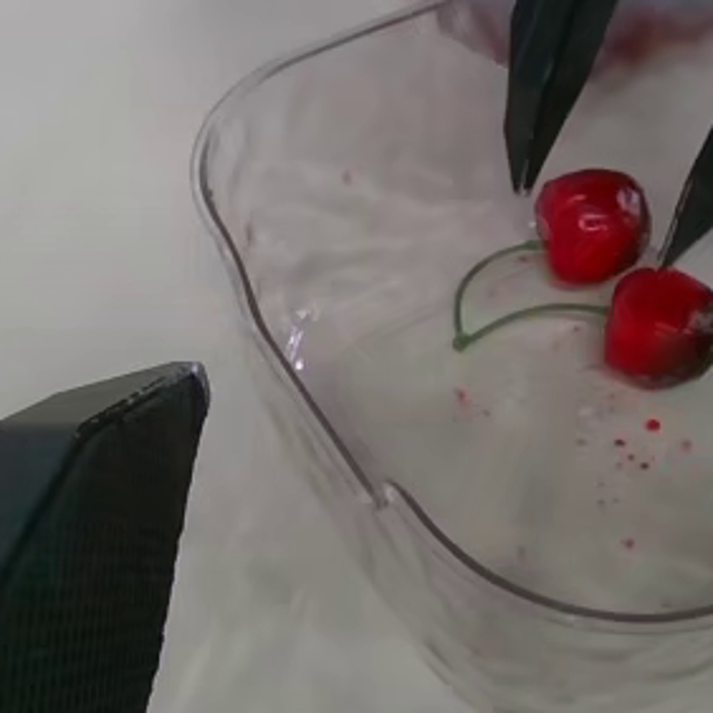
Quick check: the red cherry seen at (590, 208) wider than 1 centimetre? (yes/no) yes
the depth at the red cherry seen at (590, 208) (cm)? 27.5 centimetres
